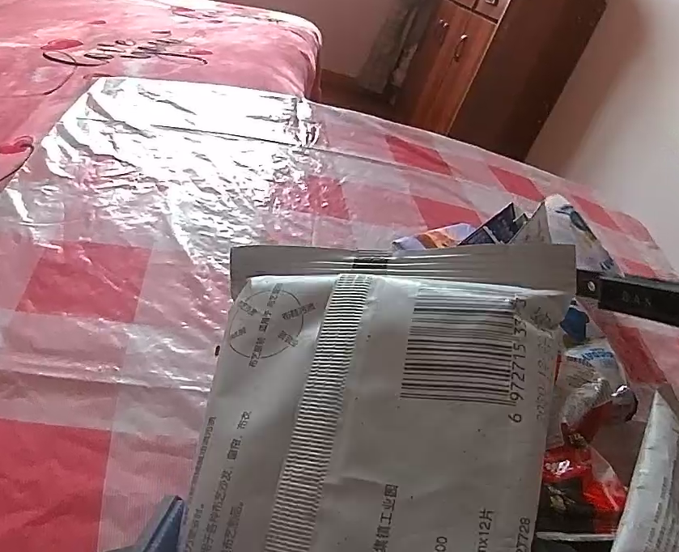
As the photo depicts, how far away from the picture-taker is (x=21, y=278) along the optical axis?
7.85 inches

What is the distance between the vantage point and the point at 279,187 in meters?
0.32

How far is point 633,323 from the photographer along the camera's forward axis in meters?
0.34

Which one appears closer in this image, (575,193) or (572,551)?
(572,551)

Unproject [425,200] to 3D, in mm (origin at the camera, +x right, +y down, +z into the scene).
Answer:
(64, -59, 371)

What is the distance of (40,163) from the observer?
276 millimetres

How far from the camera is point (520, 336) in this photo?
9.7 cm

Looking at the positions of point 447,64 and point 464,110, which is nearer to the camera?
point 464,110

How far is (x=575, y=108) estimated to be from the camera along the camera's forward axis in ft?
4.60

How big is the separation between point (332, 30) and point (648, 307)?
2.51m

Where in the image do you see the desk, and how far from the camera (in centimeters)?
(35, 361), 16.8 centimeters

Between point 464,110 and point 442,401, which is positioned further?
point 464,110

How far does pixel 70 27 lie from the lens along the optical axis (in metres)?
0.89

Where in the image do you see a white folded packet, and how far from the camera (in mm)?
(675,498), 150 mm

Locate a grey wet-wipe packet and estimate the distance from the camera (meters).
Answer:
[383, 459], 0.088 meters

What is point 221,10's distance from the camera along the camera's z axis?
1.34m

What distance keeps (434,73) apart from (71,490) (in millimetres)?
2045

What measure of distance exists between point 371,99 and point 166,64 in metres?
1.84

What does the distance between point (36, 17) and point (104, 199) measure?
3.762ft

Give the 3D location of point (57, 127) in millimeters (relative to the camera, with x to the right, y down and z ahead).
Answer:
(-205, -120, 317)
